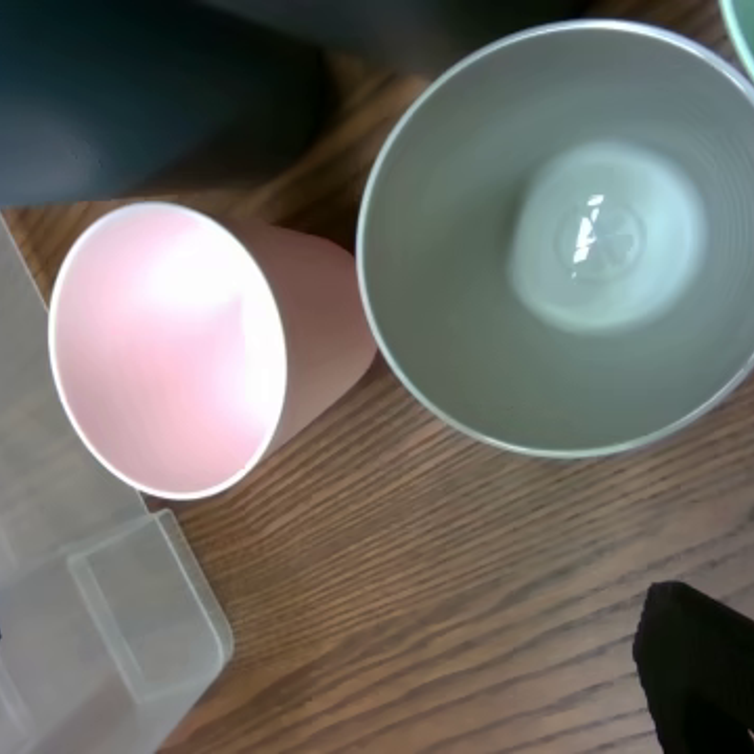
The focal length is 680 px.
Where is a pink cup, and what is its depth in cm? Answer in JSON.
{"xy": [212, 338], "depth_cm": 22.2}
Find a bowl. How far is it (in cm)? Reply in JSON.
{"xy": [585, 212], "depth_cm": 19.1}
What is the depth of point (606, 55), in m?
0.12
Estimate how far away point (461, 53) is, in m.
0.16
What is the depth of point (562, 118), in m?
0.16
